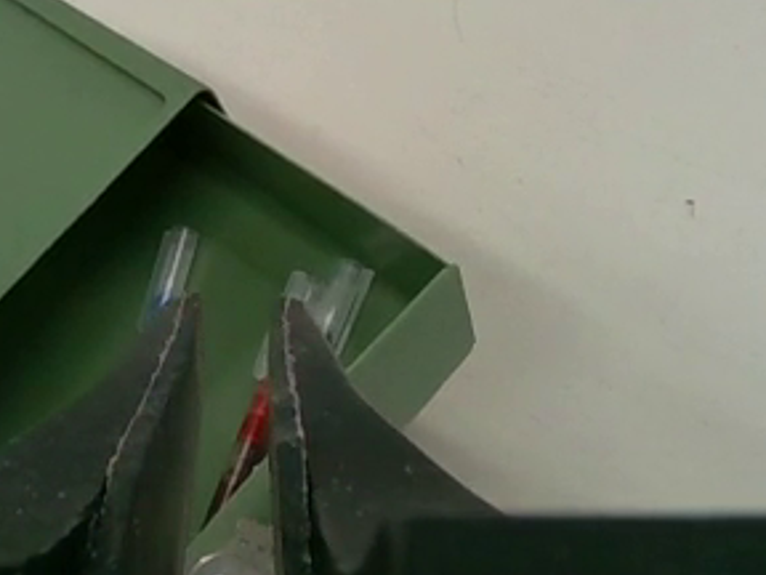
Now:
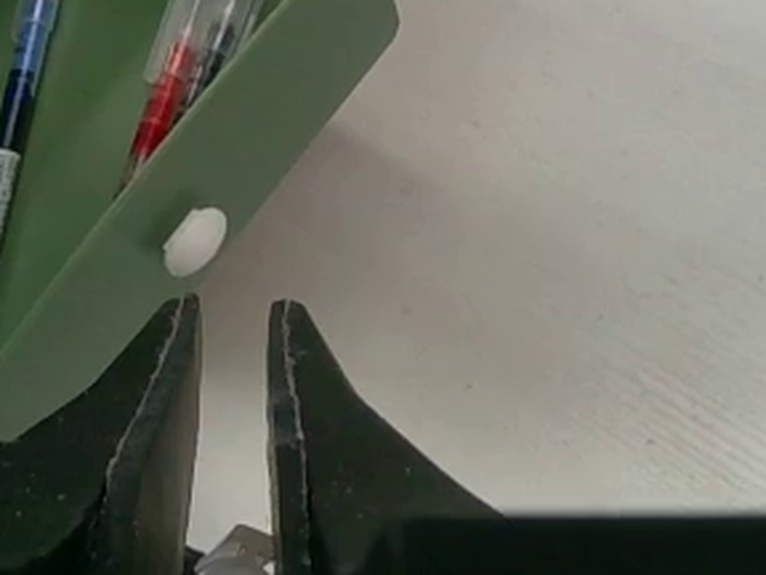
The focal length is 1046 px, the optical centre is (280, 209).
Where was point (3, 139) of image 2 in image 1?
hidden
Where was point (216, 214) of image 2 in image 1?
hidden
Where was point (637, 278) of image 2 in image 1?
out of view
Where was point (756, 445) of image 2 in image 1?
out of view
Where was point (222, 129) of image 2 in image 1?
hidden
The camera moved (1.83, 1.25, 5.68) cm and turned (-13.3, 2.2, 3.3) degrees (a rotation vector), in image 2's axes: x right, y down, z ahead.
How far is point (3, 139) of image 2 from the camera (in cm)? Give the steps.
Same point in image 1: hidden, so can't triangulate
Depth by eye ≈ 33.9 cm
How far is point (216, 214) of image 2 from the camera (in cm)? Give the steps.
Same point in image 1: hidden, so can't triangulate
Depth by eye ≈ 28.5 cm
